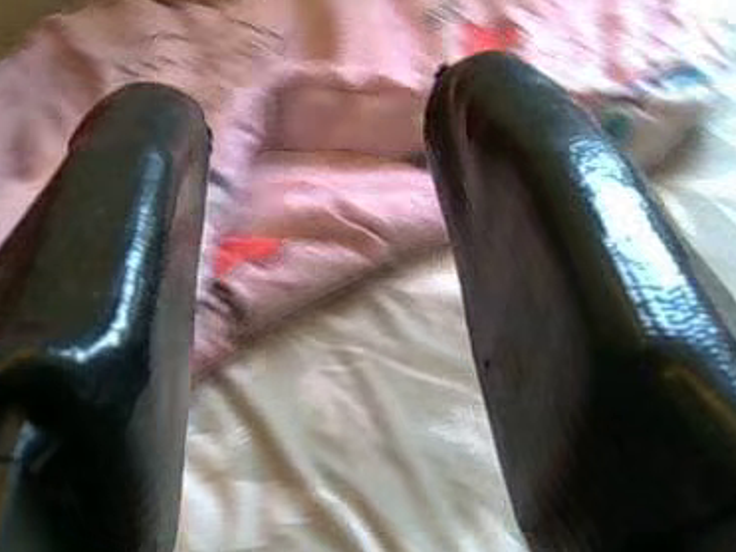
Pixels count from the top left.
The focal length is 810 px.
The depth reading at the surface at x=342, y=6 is 67.6 centimetres.
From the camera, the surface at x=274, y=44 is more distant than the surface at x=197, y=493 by 24.9 centimetres.
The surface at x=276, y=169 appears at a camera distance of 52.4 centimetres.
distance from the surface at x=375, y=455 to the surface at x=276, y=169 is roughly 20.3 centimetres
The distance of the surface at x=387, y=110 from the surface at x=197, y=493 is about 28.1 centimetres.
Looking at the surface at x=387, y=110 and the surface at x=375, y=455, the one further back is the surface at x=387, y=110.
